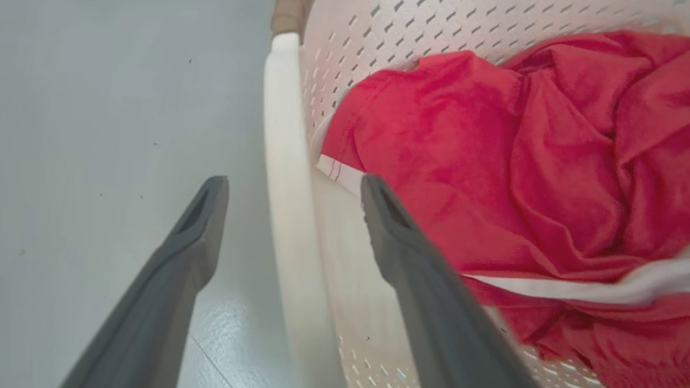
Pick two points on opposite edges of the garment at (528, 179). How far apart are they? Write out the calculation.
Real size ~ 18.9 cm
Edges: (528, 50), (528, 343)
Size in the image = 343 - 50 = 293 px
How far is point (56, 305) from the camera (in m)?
0.215
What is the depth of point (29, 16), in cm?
26.0
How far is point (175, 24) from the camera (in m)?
0.267
